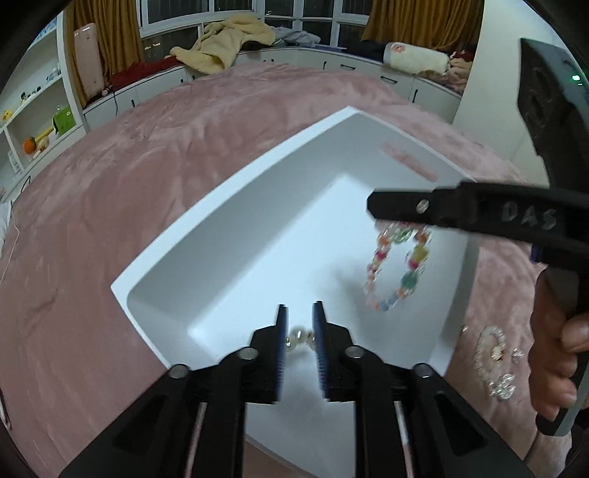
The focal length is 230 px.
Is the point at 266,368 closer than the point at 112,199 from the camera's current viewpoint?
Yes

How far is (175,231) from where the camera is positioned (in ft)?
0.41

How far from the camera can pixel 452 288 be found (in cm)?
13.1

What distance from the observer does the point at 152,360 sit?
0.17 meters

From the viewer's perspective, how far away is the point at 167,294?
0.443ft

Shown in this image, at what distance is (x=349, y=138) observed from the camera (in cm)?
24.0

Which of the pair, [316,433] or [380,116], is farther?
[380,116]

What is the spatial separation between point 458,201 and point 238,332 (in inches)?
7.58

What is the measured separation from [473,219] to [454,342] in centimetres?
8.7

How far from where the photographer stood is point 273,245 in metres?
0.24

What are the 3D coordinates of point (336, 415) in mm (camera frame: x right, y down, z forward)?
(34, 140, 158)

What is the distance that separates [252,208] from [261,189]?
0.02 meters

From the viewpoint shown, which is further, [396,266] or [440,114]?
[440,114]

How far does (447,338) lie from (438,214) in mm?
77

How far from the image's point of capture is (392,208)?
11.3 cm

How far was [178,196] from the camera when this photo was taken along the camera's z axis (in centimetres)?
26.1

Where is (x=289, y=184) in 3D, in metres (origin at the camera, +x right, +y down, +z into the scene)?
(-0.007, -0.062, 0.195)
